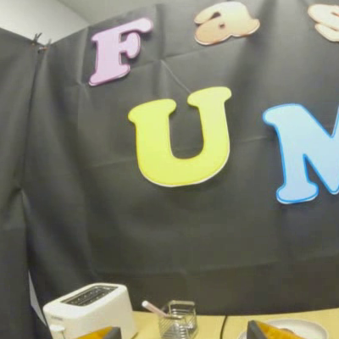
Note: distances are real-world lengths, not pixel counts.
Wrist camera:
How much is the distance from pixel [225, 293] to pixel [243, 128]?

577 mm

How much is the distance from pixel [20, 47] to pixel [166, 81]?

955 mm

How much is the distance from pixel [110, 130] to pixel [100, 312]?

694 mm

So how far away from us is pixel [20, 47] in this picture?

1199 mm

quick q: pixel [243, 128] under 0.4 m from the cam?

No

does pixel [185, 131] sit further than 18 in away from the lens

Yes

